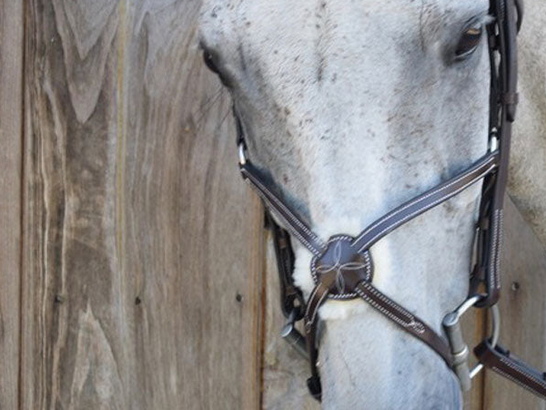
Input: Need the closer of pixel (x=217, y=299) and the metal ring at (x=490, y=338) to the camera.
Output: The metal ring at (x=490, y=338) sits closer.
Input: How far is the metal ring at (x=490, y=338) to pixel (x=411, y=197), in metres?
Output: Just about 0.25 metres.
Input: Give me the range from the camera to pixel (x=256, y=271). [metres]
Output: Depth: 1.79 metres.
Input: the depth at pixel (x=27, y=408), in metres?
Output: I'd say 1.82 metres.
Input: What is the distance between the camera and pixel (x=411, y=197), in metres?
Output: It's about 1.24 metres away.
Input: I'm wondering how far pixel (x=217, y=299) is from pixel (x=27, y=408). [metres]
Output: I'd say 0.25 metres.
